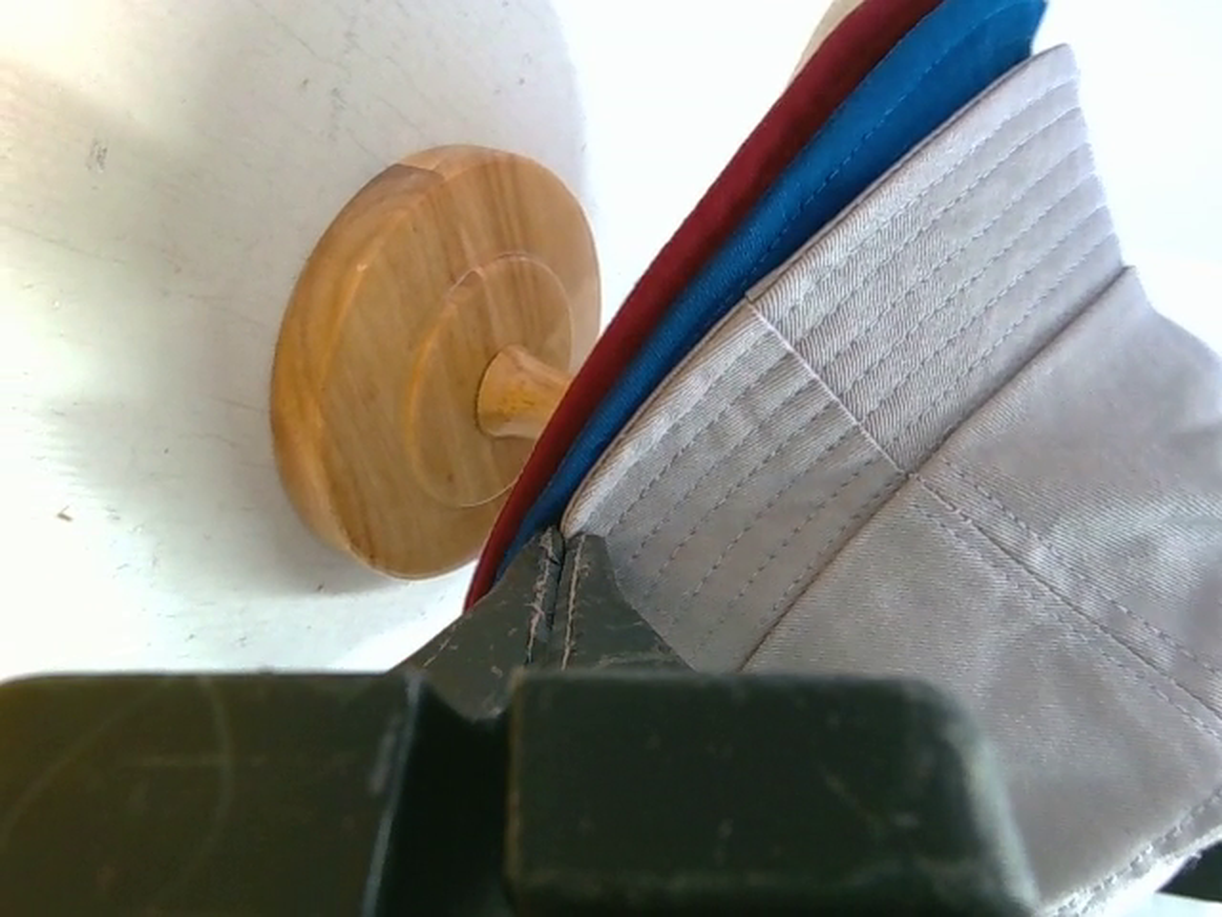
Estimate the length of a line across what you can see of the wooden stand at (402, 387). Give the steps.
Physical size ≈ 14.1 cm
Edge pixels: (321, 535), (528, 161)
Apparent size = √((528 − 321)² + (535 − 161)²) = 427 px
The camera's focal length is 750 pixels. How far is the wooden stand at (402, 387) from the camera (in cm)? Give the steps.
Distance from the camera = focal length × physical size ÷ apparent size = 750 × 14.1 ÷ 427 = 24.8 cm
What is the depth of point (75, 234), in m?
0.158
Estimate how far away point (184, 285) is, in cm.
18.2
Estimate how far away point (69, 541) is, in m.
0.178
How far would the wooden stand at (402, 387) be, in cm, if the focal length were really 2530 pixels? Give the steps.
Distance from the camera = focal length × physical size ÷ apparent size = 2530 × 14.1 ÷ 427 = 83.5 cm
